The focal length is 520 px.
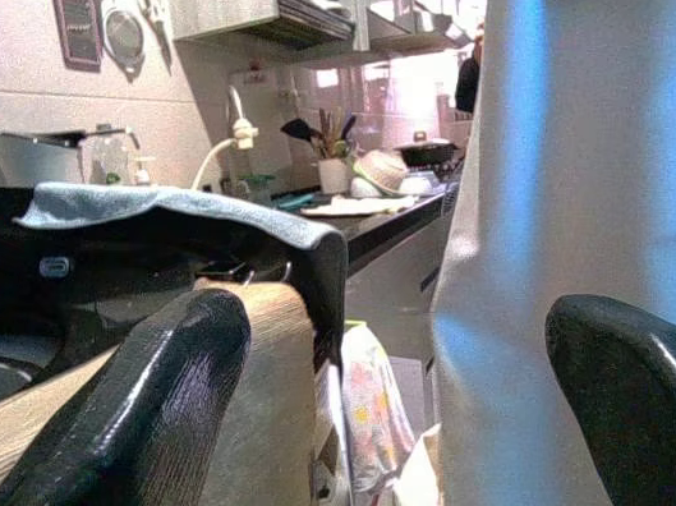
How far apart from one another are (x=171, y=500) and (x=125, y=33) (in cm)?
127.3

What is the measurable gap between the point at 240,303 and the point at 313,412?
0.783 feet

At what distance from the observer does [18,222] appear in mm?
436

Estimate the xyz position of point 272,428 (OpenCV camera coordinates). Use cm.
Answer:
(-3.5, 9.5, 27.5)

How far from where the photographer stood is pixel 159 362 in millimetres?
68

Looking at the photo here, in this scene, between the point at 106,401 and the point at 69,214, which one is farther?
the point at 69,214

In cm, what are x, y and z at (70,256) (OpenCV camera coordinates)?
(-21.5, 0.3, 41.8)

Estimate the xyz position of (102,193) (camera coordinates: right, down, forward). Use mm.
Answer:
(-184, -46, 408)

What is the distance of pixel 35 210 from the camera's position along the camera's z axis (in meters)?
0.429

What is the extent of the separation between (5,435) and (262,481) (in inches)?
5.50

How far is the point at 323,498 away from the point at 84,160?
900 millimetres

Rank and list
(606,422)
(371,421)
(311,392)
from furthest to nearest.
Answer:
1. (371,421)
2. (311,392)
3. (606,422)

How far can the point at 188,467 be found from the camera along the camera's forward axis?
74 millimetres

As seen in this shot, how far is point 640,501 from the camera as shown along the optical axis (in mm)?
72

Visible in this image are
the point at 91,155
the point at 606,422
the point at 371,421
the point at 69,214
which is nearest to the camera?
the point at 606,422

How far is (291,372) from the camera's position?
0.296 metres

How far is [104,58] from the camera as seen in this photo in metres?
1.095

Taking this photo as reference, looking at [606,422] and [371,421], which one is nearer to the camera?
[606,422]

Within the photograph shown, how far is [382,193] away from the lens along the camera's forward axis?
4.416ft

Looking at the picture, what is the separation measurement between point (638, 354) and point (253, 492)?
0.742 feet

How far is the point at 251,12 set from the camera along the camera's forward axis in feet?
4.083

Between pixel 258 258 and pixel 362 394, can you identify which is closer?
pixel 258 258

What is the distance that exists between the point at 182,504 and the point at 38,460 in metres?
0.022
